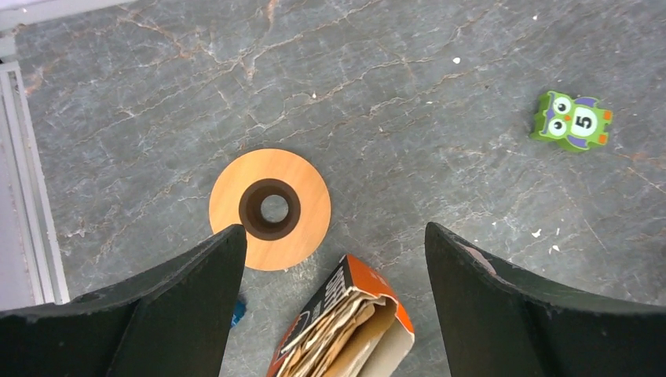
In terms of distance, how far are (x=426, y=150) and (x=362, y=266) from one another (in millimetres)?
142

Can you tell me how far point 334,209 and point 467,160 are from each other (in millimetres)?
150

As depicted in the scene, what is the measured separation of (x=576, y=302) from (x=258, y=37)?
37.7 cm

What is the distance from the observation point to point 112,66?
366mm

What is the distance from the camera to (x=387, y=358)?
0.230 meters

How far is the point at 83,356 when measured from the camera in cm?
5.5

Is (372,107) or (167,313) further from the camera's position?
(372,107)

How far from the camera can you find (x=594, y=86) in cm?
36.2

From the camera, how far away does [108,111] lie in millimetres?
364

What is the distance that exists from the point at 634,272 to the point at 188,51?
529 millimetres

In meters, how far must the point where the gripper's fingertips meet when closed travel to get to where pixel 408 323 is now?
0.118

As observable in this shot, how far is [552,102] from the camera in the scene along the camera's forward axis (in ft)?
1.125

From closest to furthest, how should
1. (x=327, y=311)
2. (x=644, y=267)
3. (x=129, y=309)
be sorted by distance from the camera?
(x=129, y=309) < (x=327, y=311) < (x=644, y=267)

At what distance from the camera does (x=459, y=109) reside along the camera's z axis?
361 mm

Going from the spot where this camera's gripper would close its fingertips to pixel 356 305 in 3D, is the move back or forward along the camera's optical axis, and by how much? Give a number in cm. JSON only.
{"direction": "forward", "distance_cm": 8.0}

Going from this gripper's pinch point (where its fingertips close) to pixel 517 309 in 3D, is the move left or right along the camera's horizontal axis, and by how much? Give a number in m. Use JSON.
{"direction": "right", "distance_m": 0.040}

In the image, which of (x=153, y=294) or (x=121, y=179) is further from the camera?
(x=121, y=179)

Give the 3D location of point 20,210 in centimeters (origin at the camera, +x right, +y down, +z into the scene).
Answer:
(-35.2, 2.3, 37.3)

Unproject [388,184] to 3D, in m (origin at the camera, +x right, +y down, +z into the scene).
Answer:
(0.053, -0.005, 0.359)

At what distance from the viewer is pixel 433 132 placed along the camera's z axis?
36.1cm

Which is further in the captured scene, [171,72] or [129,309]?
[171,72]

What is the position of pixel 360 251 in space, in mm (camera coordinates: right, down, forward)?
(24, 65, 356)

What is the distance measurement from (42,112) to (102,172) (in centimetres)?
9.3

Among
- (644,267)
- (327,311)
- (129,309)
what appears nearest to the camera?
(129,309)

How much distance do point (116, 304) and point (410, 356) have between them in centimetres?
34.2

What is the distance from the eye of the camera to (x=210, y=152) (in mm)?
361

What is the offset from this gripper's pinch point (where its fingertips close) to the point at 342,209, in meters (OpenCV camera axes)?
(0.006, 0.002, 0.209)
